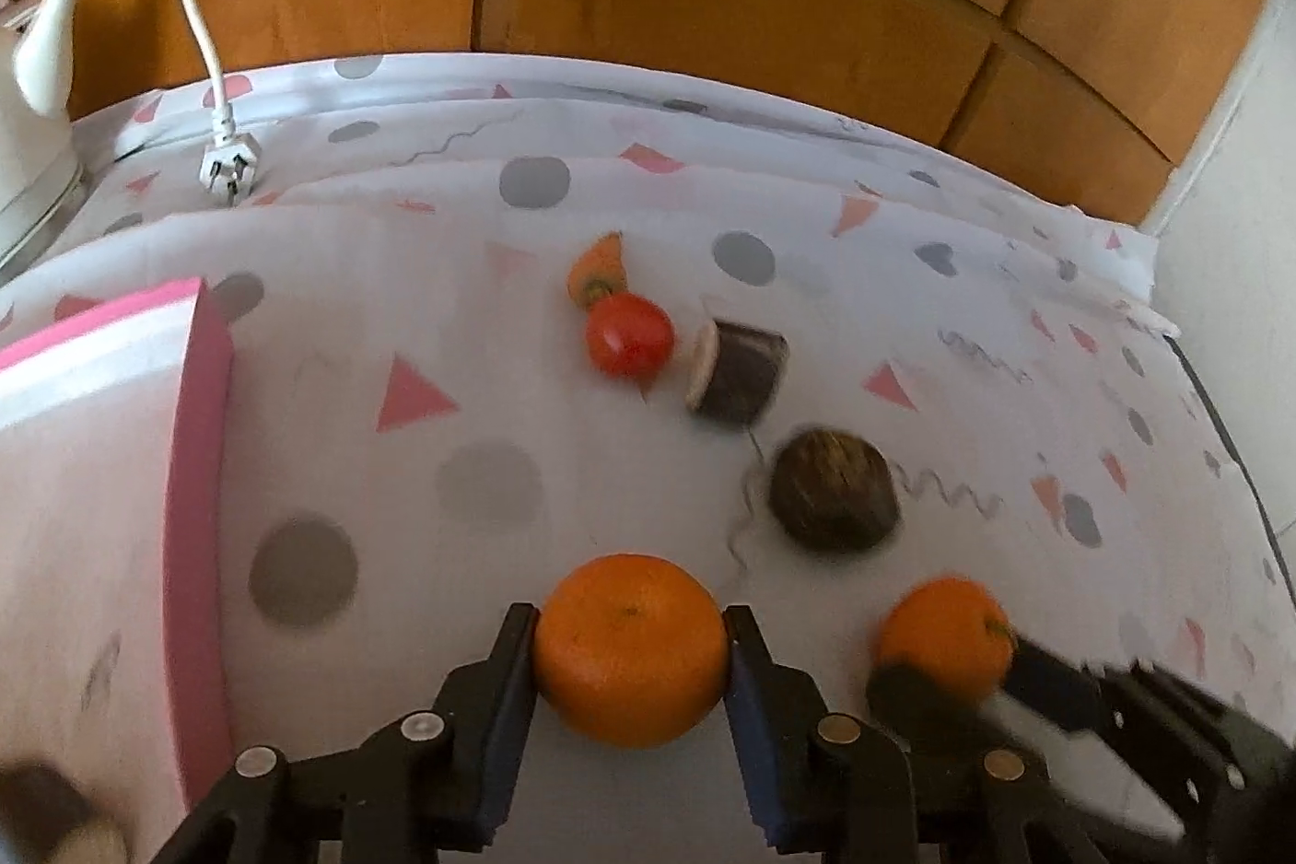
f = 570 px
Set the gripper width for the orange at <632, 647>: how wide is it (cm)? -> 3.7
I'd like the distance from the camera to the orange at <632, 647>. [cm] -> 9.8
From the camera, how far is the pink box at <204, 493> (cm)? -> 11.6
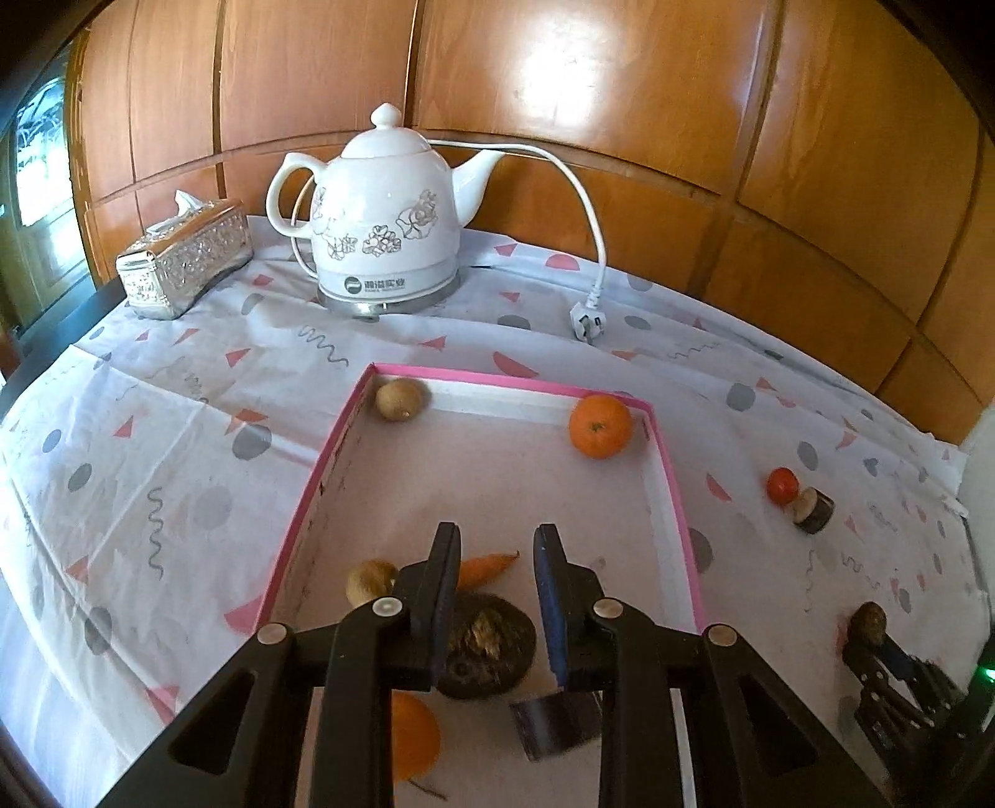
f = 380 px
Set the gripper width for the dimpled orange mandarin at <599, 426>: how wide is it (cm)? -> 4.0
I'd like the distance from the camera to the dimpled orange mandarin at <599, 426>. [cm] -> 21.4
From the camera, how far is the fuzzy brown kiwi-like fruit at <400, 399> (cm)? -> 22.6
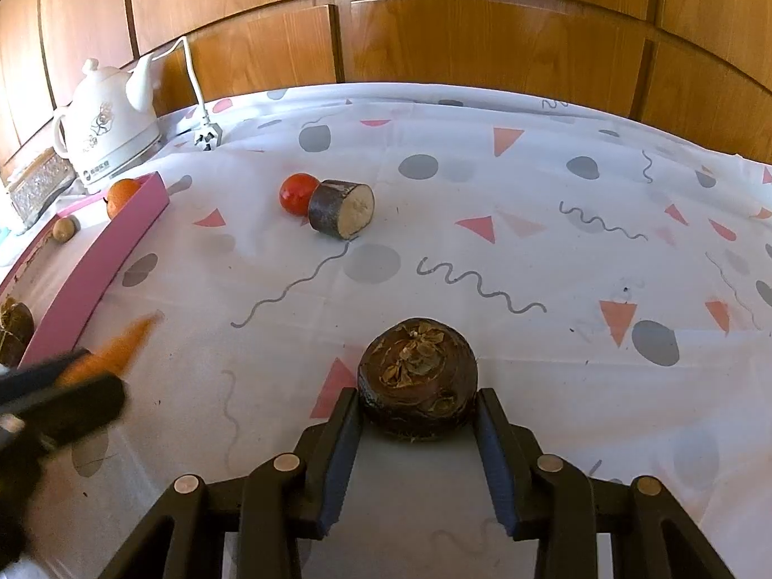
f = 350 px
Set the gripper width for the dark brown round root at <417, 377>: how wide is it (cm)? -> 4.0
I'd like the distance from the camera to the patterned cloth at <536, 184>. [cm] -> 23.7
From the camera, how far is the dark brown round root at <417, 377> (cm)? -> 10.8
